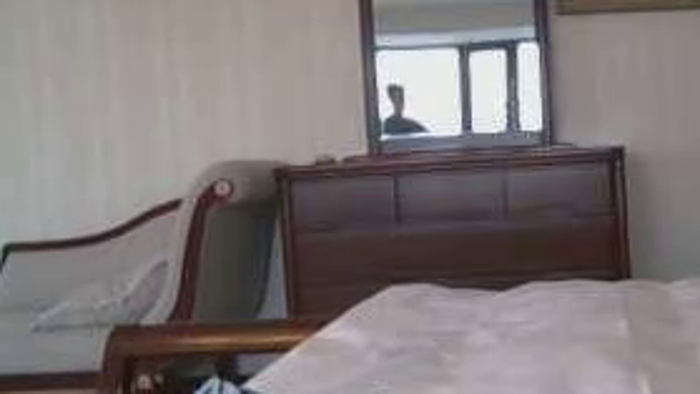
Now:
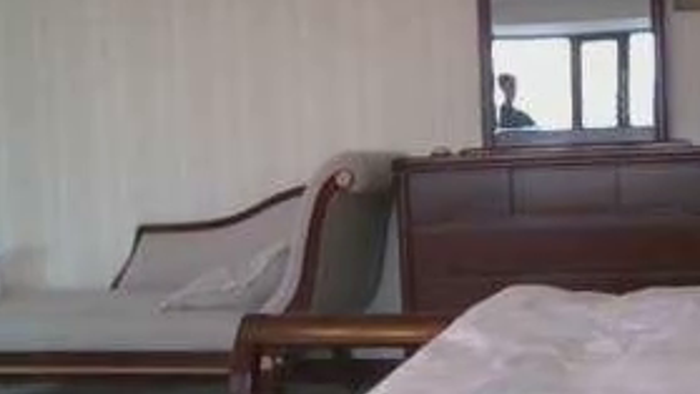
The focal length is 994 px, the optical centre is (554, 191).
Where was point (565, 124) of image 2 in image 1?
[452, 130]
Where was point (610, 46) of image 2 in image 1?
[498, 56]
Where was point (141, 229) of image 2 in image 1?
[7, 248]
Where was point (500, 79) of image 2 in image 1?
[388, 88]
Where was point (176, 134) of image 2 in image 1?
[44, 147]
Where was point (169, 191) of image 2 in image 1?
[37, 208]
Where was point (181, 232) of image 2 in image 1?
[51, 249]
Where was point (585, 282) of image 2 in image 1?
[472, 283]
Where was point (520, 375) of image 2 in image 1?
[395, 366]
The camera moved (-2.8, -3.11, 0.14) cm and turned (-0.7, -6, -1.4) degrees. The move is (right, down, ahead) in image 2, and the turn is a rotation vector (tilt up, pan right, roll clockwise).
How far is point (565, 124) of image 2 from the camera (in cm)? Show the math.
In image 1: (452, 130)
Lens distortion: small
Without the rotation = (452, 130) rotated by (0.7, 6, 1.4) degrees = (558, 117)
Disparity in x = 558 − 565 = -7 px, too small to triangulate
Depth by eye ≈ 375.6 cm
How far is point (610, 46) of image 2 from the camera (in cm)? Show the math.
In image 1: (498, 56)
Lens distortion: small
Without the rotation = (498, 56) rotated by (0.7, 6, 1.4) degrees = (606, 44)
Disparity in x = 606 − 610 = -4 px, too small to triangulate
Depth by eye ≈ 372.3 cm
